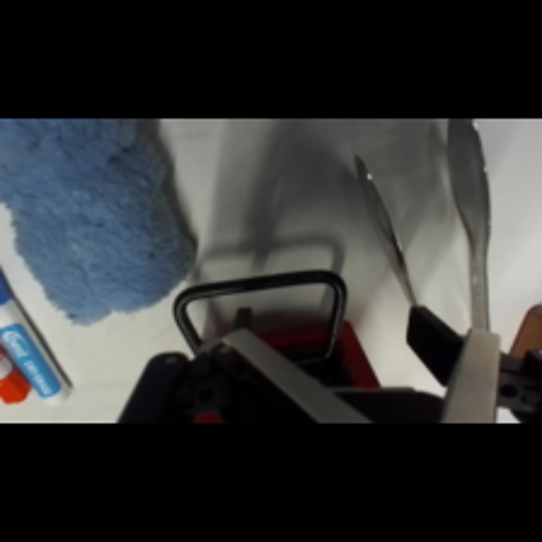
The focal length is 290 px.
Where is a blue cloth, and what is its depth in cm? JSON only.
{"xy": [95, 223], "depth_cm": 12.9}
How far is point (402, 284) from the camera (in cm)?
20.4
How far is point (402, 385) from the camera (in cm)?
26.8
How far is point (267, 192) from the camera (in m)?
0.173
